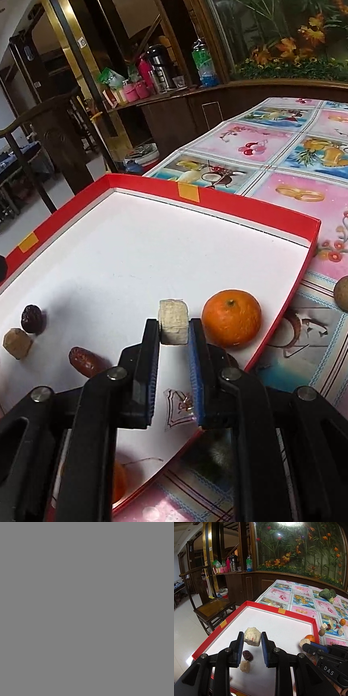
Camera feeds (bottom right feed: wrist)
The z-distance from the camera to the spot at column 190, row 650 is 769 mm.
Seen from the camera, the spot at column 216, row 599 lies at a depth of 1002 mm.
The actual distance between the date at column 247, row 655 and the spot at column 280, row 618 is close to 168 mm.
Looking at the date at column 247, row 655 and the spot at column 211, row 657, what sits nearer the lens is the spot at column 211, row 657.
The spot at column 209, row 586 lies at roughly 1610 mm from the camera.
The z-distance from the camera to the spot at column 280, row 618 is 272 mm.
